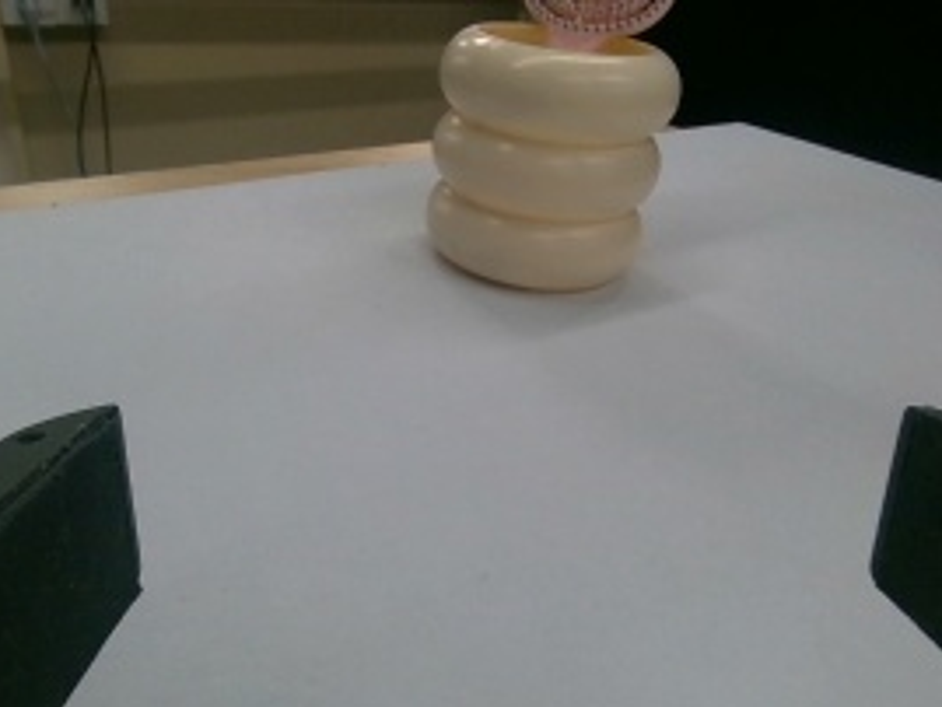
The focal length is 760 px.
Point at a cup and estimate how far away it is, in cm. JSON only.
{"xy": [555, 159], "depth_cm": 31.0}
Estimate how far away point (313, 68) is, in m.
1.574
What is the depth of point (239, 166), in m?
0.508
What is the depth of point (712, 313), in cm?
34.6
